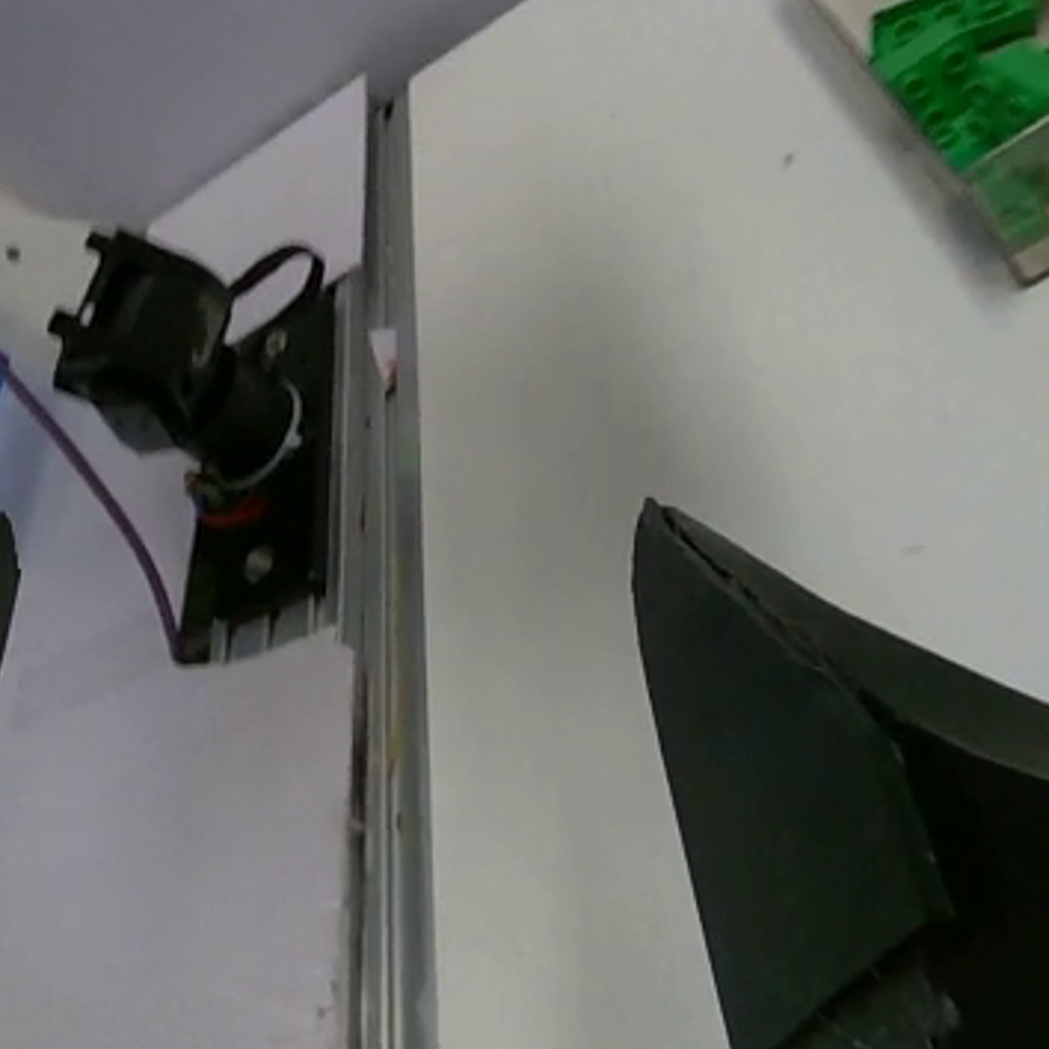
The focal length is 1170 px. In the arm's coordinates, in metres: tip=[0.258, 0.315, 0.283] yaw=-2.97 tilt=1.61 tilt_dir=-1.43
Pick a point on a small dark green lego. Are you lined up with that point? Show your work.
Small dark green lego: pixel (988, 7)
Going straight down, the gripper lands at: (959, 1003)
Error right in the picture ≈ 0.130 m
Error up in the picture ≈ 0.339 m
Picture right, in the arm's axes = (cos(yaw), sin(yaw)) = (cos(-2.97), sin(-2.97)) = (-0.985, -0.171)
Picture up, in the arm's axes = (-sin(yaw), cos(yaw)) = (0.171, -0.985)
Move = error right · picture right + error up · picture up = 0.130 · (-0.985, -0.171) + 0.339 · (0.171, -0.985) = (-0.070, -0.356) m
Target = tip + move = (0.258, 0.315) + (-0.070, -0.356) = (0.188, -0.041) m
Distance to move = √((-0.070)² + (-0.356)²) = 0.363 m
Lined up (within 0.02 m)? 0.363 ≥ 0.02, so no
